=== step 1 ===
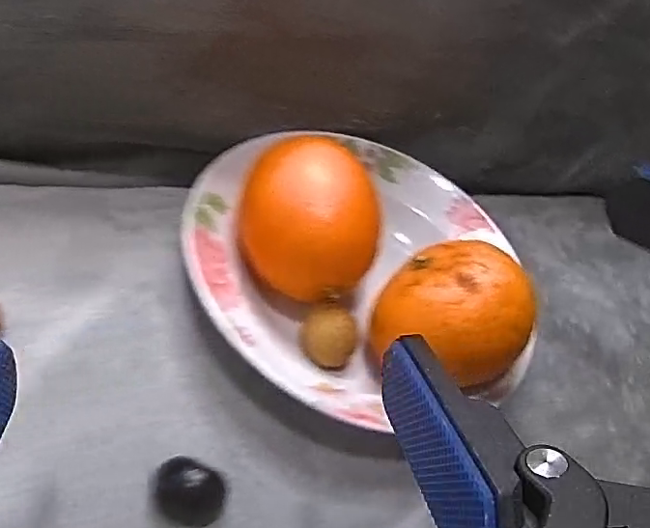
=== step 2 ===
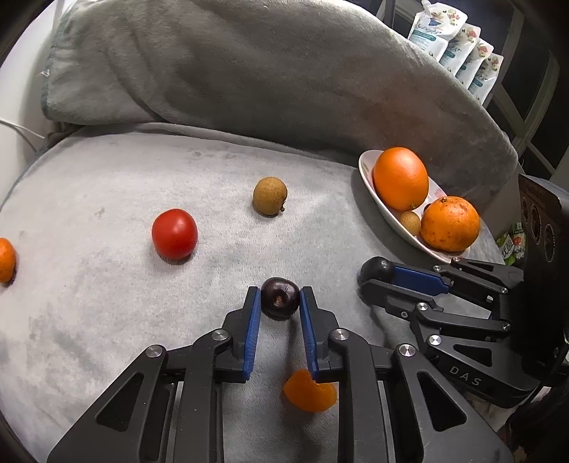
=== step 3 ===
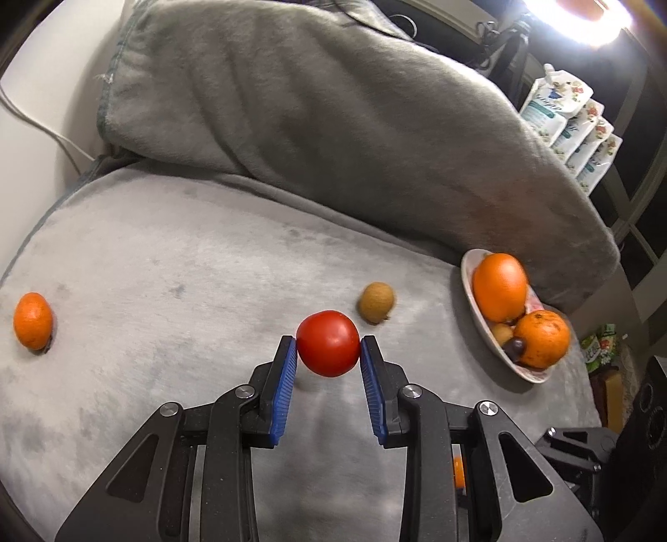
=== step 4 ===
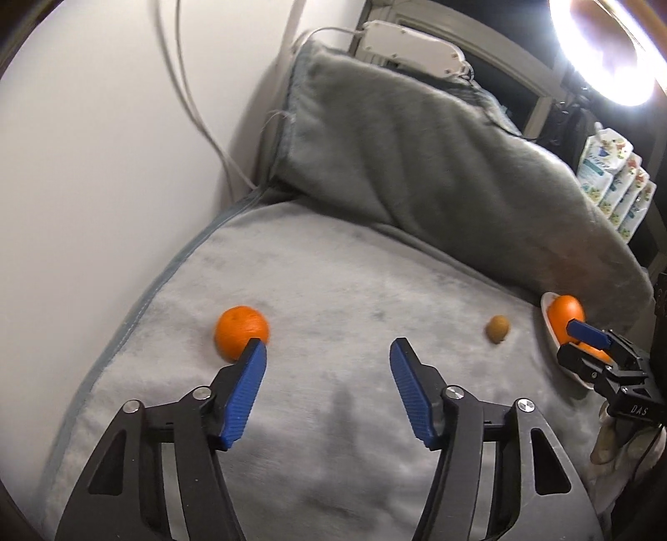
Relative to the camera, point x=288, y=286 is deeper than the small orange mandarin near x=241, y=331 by 6.8 cm.
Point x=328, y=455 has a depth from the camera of 12.8 cm.
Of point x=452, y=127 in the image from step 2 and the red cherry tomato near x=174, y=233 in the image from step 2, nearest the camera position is the red cherry tomato near x=174, y=233 in the image from step 2.
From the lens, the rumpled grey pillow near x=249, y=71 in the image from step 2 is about 17.1 cm away.
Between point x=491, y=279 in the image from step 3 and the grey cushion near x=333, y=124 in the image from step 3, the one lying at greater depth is point x=491, y=279 in the image from step 3.
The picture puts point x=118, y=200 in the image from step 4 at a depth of 11.8 cm.
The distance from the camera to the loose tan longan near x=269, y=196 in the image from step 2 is 16.5 cm.
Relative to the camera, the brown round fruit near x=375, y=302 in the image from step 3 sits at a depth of 18.3 cm.
